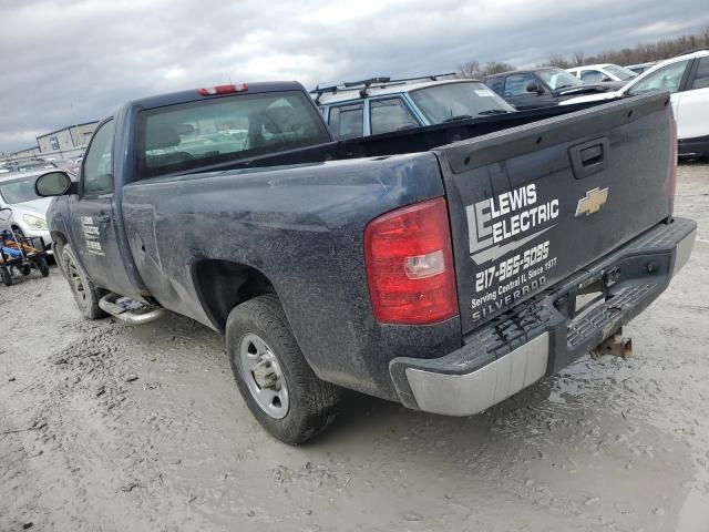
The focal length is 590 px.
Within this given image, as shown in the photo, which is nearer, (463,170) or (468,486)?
(463,170)

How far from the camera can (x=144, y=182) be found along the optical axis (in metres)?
3.77

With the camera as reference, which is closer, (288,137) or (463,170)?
(463,170)

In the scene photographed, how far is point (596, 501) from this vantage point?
2.45m

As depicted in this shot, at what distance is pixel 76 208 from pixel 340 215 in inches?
133

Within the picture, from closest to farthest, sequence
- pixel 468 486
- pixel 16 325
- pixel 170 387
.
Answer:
pixel 468 486 < pixel 170 387 < pixel 16 325

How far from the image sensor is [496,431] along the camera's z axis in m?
3.06

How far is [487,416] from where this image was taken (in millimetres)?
3203

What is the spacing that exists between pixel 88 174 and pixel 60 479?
8.20 ft

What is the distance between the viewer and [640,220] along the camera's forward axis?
3.03m

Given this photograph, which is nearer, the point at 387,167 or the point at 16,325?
the point at 387,167

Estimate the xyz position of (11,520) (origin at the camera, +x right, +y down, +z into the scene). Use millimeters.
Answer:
(-1678, 1244, 2873)

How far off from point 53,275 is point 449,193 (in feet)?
26.9

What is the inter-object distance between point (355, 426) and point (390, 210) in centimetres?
163

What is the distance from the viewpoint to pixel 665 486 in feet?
8.14

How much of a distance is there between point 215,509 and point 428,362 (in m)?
1.34

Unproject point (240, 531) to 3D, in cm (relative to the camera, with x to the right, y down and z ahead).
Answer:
(-50, 117, 259)

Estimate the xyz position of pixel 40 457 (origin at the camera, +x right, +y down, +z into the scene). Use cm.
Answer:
(-183, 111, 342)

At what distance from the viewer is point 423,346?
2203 millimetres

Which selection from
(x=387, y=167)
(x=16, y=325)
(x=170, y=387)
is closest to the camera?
(x=387, y=167)

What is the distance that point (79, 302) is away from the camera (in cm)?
599

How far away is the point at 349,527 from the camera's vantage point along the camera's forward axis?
253cm

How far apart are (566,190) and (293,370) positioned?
1494 mm
